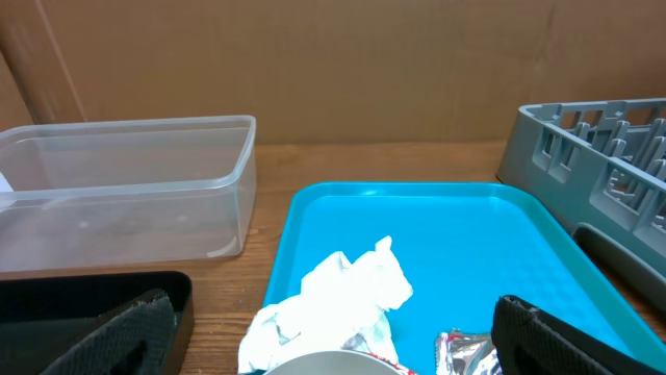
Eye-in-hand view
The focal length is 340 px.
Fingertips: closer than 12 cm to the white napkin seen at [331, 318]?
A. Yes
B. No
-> B
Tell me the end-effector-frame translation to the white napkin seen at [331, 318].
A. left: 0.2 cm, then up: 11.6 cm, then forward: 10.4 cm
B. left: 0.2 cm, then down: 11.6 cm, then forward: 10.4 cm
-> B
